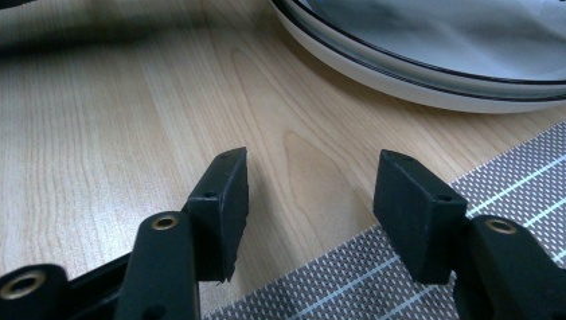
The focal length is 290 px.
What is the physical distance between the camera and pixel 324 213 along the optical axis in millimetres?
108

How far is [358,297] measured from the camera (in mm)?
93

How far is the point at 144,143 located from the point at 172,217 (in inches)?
2.73

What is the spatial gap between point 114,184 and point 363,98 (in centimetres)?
11.2

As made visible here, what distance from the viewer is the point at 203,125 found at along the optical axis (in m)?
0.127

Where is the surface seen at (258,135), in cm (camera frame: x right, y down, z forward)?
(-1.0, -1.1, 12.5)

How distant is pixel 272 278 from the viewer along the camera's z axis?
3.77 inches

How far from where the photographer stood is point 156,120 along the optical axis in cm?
12.8

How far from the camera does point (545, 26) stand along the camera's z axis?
144mm

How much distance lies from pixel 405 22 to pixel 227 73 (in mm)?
96

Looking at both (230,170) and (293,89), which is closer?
(230,170)

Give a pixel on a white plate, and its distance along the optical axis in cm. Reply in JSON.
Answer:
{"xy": [434, 73], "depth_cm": 9.2}

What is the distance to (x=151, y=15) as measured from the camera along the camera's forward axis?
0.167 metres

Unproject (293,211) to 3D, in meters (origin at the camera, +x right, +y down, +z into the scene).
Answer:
(0.004, 0.019, 0.108)

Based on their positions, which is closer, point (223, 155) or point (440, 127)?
point (223, 155)

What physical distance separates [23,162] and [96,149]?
2.8 cm

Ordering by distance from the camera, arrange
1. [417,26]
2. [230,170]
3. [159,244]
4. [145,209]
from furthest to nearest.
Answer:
[417,26], [145,209], [230,170], [159,244]

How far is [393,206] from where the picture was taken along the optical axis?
8.3cm
